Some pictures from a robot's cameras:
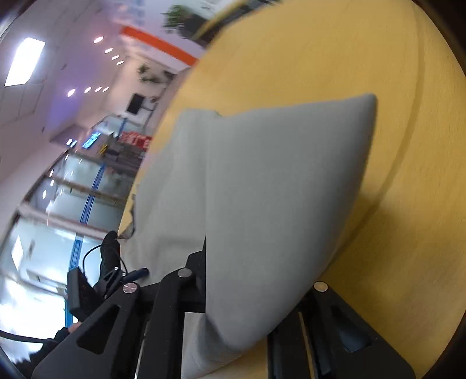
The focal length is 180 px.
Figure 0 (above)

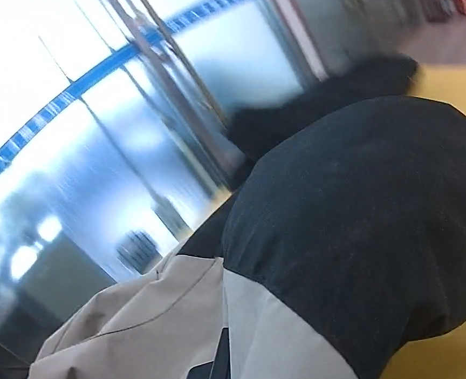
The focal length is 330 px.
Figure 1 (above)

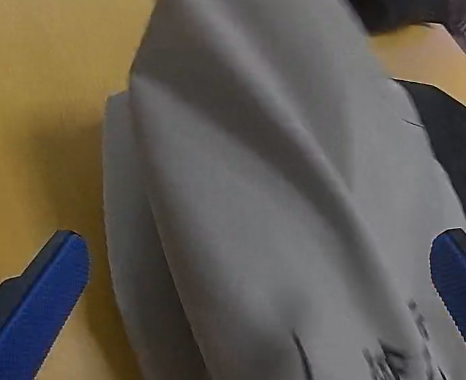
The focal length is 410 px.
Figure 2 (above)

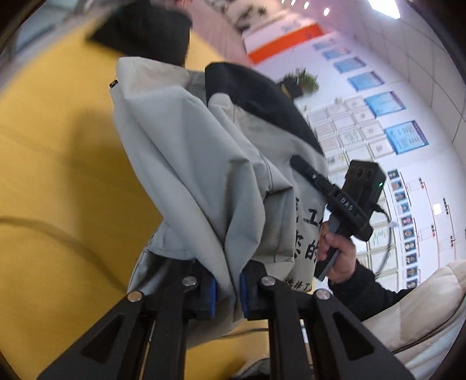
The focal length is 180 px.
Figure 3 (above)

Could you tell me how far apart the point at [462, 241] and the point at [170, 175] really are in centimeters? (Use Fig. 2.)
Around 11.0 centimetres
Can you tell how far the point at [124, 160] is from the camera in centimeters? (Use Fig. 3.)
Around 20.7 centimetres
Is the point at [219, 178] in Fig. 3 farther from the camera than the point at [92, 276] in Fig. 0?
No
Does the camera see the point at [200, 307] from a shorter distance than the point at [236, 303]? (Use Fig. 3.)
Yes
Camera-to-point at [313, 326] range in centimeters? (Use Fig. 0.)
Around 5.5 centimetres
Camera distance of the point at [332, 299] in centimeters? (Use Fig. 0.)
Around 6.1 centimetres
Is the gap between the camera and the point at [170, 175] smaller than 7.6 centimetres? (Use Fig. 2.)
No
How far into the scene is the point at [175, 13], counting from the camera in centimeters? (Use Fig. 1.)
Around 151.8 centimetres
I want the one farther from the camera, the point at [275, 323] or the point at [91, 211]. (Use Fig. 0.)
The point at [91, 211]
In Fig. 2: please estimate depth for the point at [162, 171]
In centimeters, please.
Around 16.6 centimetres
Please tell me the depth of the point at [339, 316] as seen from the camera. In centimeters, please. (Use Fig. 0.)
Around 5.3 centimetres
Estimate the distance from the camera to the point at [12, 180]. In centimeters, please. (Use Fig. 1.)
Around 119.9 centimetres
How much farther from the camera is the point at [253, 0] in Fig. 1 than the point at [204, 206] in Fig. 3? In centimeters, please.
164.4 centimetres
